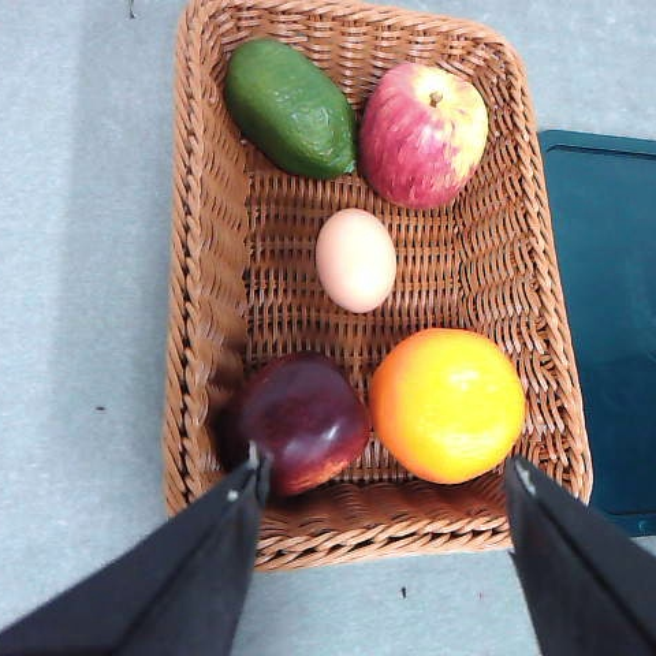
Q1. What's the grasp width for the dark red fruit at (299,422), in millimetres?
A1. It measures about 69mm.

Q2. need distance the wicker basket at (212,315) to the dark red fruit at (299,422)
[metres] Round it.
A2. Around 0.07m.

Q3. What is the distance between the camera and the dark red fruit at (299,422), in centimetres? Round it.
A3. 27cm from the camera.

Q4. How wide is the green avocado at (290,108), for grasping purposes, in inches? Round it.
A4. Close to 2in.

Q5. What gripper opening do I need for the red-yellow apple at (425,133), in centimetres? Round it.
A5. That'd be about 7cm.

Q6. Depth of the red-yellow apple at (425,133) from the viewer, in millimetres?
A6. Somewhere near 322mm.

